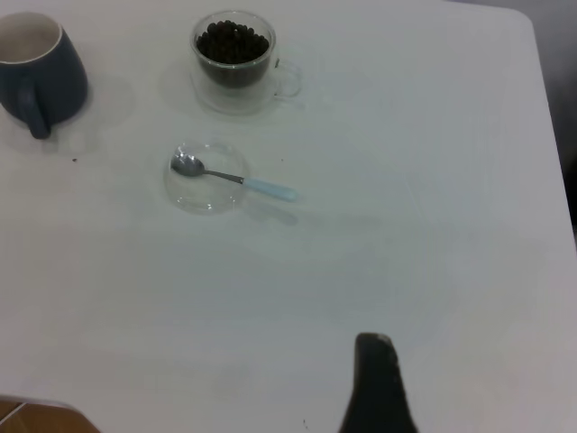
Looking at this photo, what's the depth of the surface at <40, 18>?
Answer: 55.3 cm
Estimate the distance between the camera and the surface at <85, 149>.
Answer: 57.8 cm
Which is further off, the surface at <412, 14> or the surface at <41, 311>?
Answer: the surface at <412, 14>
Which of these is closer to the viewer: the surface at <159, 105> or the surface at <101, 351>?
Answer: the surface at <101, 351>
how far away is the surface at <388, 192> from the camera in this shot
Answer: 56.4 cm
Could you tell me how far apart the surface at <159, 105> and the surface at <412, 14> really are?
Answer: 34.6 cm
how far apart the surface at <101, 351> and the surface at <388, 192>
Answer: 31.2 cm
